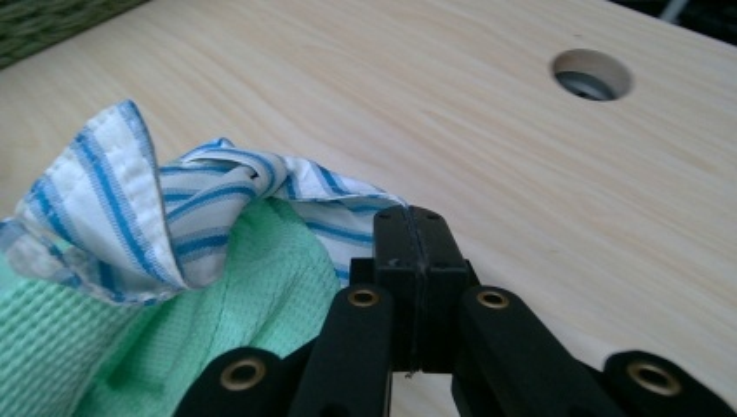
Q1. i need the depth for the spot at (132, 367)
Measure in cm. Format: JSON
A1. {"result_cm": 12.6}

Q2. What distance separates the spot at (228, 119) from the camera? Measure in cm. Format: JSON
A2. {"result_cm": 22.4}

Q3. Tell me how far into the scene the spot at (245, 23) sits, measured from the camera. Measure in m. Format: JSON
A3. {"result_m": 0.273}

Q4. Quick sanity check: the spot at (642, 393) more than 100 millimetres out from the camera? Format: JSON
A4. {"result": false}

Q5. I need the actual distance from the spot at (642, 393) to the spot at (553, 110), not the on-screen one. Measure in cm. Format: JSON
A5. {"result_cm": 20.2}

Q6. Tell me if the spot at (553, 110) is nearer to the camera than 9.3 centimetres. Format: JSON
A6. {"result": false}

